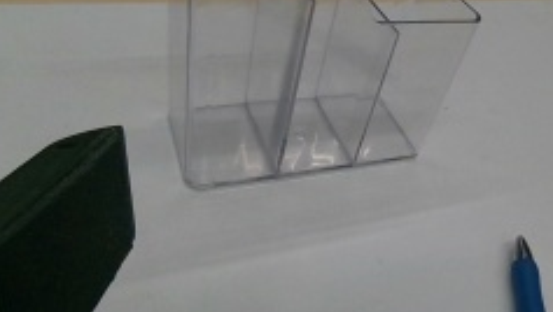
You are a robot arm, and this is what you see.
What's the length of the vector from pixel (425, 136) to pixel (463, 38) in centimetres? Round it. 6
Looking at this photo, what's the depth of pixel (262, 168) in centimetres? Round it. 24
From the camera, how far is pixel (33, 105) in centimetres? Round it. 27
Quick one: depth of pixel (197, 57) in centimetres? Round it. 19
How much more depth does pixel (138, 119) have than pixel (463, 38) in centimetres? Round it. 5
